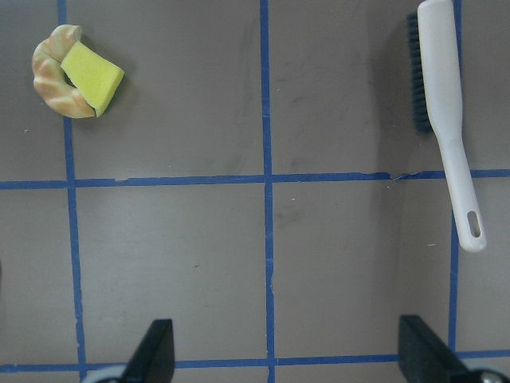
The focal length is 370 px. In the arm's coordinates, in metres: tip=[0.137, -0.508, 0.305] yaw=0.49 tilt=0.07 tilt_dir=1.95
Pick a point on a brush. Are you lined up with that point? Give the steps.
Brush: at (433, 36)
Spot straight below the gripper: (265, 232)
Error right in the image: about 0.185 m
Error up in the image: about 0.220 m
Image right, in the arm's axes = (cos(yaw), sin(yaw)) = (cos(0.49), sin(0.49)) = (0.882, 0.471)
Image up, in the arm's axes = (-sin(yaw), cos(yaw)) = (-0.471, 0.882)
Move = error right * image right + error up * image up = 0.185 * (0.882, 0.471) + 0.220 * (-0.471, 0.882) = (0.060, 0.281) m
New position = tip + move = (0.137, -0.508) + (0.060, 0.281) = (0.197, -0.227) m
Length of the move = sqrt(0.060^2 + 0.281^2) = 0.287 m
Lined up (within 0.02 m)? 0.287 >= 0.02, so no
